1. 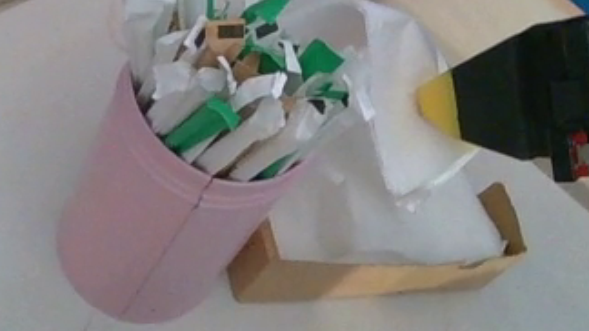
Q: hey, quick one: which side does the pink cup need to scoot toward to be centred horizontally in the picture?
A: Right
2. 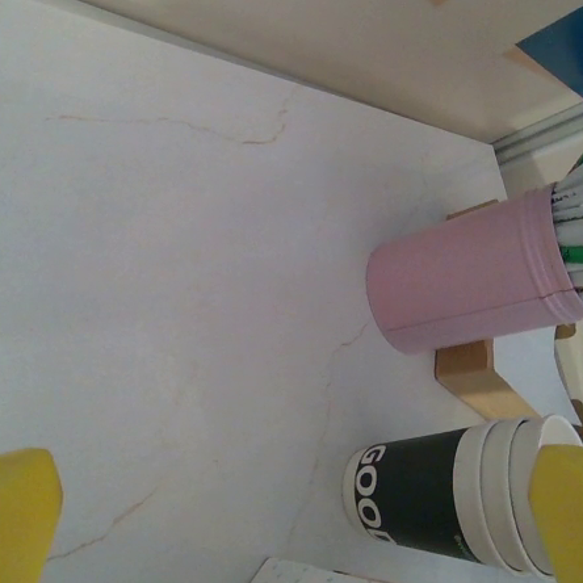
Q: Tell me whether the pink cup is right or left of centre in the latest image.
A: Right
